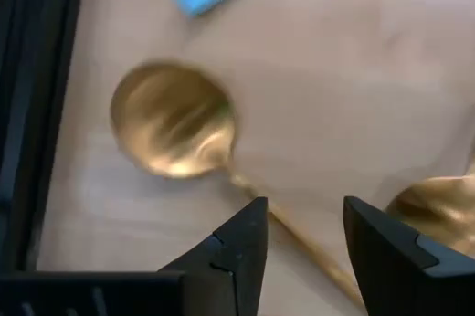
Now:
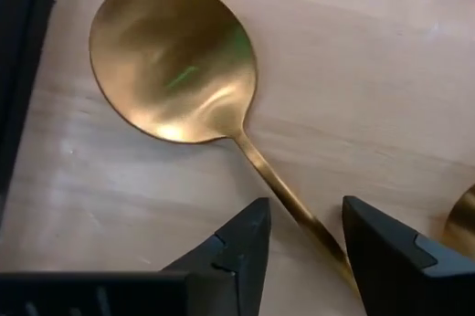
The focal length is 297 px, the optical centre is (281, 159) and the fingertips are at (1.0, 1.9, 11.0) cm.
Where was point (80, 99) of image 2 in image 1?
[93, 150]
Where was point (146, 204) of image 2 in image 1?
[154, 228]
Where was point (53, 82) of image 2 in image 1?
[72, 138]
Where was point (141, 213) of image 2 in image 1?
[149, 234]
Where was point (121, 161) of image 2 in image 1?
[130, 196]
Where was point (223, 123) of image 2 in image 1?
[215, 158]
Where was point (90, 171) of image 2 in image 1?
[107, 205]
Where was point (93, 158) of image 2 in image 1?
[108, 196]
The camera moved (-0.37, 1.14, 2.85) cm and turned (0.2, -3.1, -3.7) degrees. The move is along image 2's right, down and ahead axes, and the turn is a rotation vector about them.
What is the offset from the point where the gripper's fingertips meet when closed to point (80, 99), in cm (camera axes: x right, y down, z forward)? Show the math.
Match in image 1: (93, 150)
Lens distortion: small
Without the rotation = (93, 150) rotated by (-0.2, 3.1, 3.7) degrees = (116, 140)
Parallax in y = 140 - 99 = 41 px
Pixels from centre = 140 - 159 = -19 px
Depth = (focal length × move down - pixels from centre × move ahead) / parallax = (297 × 1.14 - (-19) × 2.85) / 41 = (338.58 - (-54.15)) / 41 = 392.73 / 41 = 9.6 cm
Right of the camera = (x - centre x) × depth / focal length = (80 - 281) × 9.6 / 297 = -6.5 cm
Down from the camera = (y - centre y) × depth / focal length = (99 - 159) × 9.6 / 297 = -1.9 cm
Offset = (right, down, depth) - fingertips = (-6.5, -1.9, 9.6) - (1.0, 1.9, 11.0) = (-7.5, -3.8, -1.4) cm
Between the fingers? no
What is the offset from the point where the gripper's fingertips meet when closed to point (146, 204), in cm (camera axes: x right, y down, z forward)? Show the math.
Match in image 1: (154, 228)
Lens distortion: small
Without the rotation = (154, 228) rotated by (-0.2, 3.1, 3.7) degrees = (168, 220)
Parallax in x = 168 - 146 = 22 px
Pixels from centre = 168 - 281 = -113 px
Depth = (focal length × move right - pixels from centre × move ahead) / parallax = (297 × (-0.37) - (-113) × 2.85) / 22 = (-109.89 - (-322.05)) / 22 = 212.16 / 22 = 9.6 cm
Right of the camera = (x - centre x) × depth / focal length = (146 - 281) × 9.6 / 297 = -4.4 cm
Down from the camera = (y - centre y) × depth / focal length = (204 - 159) × 9.6 / 297 = 1.5 cm
Offset = (right, down, depth) - fingertips = (-4.4, 1.5, 9.6) - (1.0, 1.9, 11.0) = (-5.4, -0.4, -1.4) cm
Between the fingers? no
